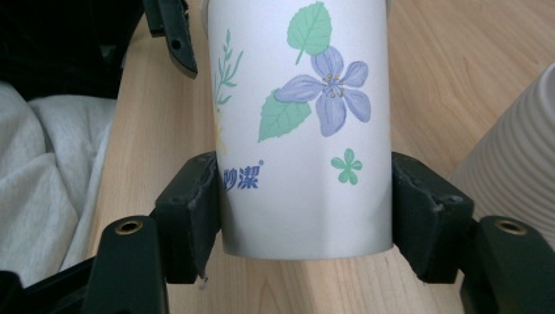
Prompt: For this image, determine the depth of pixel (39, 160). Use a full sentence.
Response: The distance between the lens and pixel (39, 160) is 23.4 cm.

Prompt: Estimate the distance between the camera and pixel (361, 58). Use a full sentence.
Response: Pixel (361, 58) sits 7.7 cm from the camera.

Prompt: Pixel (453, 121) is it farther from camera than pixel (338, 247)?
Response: Yes

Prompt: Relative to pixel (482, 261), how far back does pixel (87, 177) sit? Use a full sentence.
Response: The distance from the camera to pixel (87, 177) minus the distance to pixel (482, 261) comes out to 19.4 cm.

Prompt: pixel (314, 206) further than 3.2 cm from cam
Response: Yes

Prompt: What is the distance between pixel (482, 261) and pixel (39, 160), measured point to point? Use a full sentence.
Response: Taking depth into account, pixel (482, 261) and pixel (39, 160) are 29.7 cm apart.

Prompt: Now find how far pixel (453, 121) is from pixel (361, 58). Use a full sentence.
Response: Between pixel (361, 58) and pixel (453, 121), the distance is 20.9 cm.

